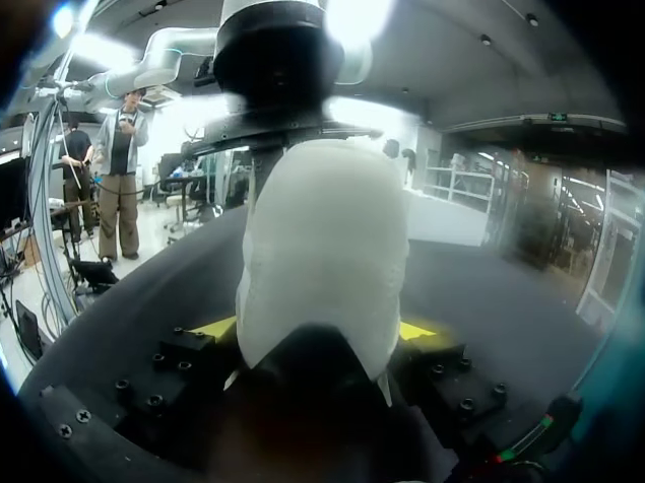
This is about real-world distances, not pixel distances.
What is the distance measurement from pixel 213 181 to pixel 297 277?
7.605 feet

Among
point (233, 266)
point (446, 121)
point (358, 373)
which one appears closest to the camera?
point (358, 373)

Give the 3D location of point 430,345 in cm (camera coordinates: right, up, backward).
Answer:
(4.5, -4.3, -7.3)

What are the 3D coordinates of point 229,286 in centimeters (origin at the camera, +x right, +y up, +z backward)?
(-9.0, -4.4, -19.0)

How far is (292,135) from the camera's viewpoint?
0.128 meters

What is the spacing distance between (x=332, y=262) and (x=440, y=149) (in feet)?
18.365

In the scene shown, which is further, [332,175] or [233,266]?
[233,266]

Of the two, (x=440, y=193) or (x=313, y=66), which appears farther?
(x=440, y=193)

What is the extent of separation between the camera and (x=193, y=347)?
0.200 ft

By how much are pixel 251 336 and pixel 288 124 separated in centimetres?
12.0

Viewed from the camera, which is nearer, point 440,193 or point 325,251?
point 325,251

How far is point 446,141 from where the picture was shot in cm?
416.4

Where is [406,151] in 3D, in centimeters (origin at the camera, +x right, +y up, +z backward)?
(191.8, 202.7, -429.2)

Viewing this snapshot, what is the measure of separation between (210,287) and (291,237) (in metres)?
0.149

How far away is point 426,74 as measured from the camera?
275.8cm

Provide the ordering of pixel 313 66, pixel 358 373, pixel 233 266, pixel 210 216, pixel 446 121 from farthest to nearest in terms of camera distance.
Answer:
1. pixel 446 121
2. pixel 210 216
3. pixel 233 266
4. pixel 313 66
5. pixel 358 373

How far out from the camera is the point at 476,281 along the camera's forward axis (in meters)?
0.271

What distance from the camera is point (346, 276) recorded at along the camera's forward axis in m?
0.074

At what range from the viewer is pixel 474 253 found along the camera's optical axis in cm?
42.5

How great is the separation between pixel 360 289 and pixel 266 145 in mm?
109

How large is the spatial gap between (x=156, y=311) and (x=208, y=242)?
0.172 metres

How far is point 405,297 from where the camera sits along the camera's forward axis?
0.701 ft

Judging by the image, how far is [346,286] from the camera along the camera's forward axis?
7.4 centimetres
